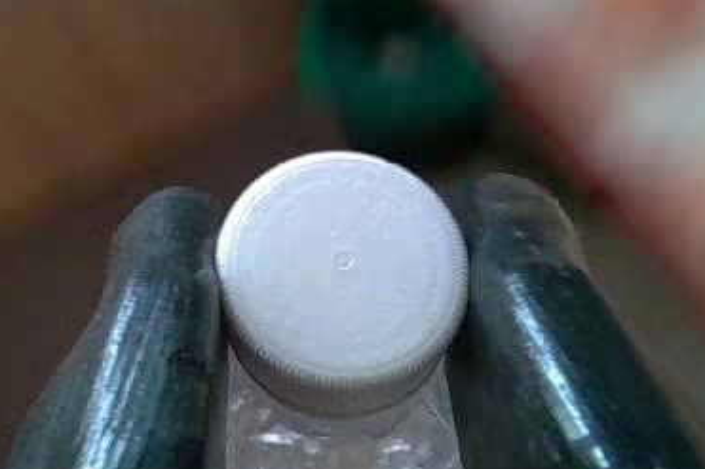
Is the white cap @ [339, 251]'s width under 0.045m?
yes
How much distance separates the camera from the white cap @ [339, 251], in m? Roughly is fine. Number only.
0.08
